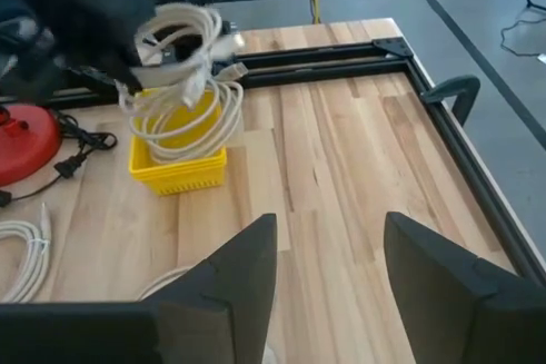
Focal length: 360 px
Is the yellow basket @ (197,174) sitting left or right of the fingertips?
left
If the end effector travels 15 centimetres straight along where it's pointed, does it stop short of the yellow basket @ (197,174)?
yes
